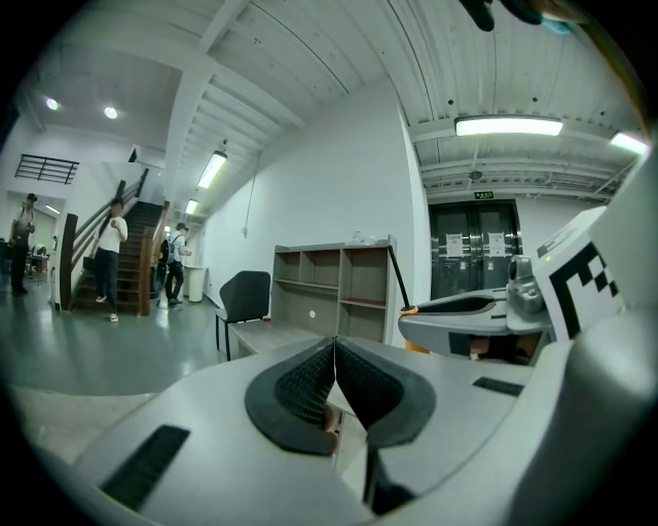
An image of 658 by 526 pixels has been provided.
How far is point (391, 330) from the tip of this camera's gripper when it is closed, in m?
0.68

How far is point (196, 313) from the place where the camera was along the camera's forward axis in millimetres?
2005

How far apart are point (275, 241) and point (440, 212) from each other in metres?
3.31

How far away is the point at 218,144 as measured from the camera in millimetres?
1630

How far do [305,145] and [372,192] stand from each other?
97.7 cm

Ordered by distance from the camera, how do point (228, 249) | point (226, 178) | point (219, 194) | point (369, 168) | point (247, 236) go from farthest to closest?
point (219, 194)
point (226, 178)
point (228, 249)
point (247, 236)
point (369, 168)

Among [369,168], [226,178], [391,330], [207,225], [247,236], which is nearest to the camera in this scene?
[391,330]

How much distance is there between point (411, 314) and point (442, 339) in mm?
46

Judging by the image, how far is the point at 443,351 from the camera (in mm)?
96

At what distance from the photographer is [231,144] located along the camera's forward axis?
169.4 cm

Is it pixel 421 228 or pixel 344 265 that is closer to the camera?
pixel 344 265

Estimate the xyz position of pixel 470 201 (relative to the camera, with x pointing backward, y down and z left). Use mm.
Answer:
(-2414, -1226, -2835)

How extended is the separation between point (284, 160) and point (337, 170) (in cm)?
84.7

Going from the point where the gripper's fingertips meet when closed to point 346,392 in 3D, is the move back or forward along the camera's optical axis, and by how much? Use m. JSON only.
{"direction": "back", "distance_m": 0.020}

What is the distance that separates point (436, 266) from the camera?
283.5 centimetres

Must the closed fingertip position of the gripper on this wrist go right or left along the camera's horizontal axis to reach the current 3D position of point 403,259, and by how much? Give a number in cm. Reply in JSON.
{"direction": "right", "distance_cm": 35.0}

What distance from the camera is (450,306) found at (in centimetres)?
14.2

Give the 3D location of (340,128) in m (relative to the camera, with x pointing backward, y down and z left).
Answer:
(-1.045, -1.095, -0.081)

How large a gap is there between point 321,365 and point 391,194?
0.89m

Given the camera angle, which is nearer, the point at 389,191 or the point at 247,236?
the point at 389,191

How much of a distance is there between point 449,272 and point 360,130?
3.02 meters

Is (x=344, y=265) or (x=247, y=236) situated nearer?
(x=344, y=265)

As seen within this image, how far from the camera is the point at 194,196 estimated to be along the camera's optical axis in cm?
300.8

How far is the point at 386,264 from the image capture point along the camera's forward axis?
30.41 inches

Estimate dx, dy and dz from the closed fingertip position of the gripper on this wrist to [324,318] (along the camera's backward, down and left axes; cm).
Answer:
(-86.8, 32.0, 5.1)

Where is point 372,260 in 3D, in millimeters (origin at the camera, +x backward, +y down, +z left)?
(-819, -8, -225)

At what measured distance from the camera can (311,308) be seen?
1051mm
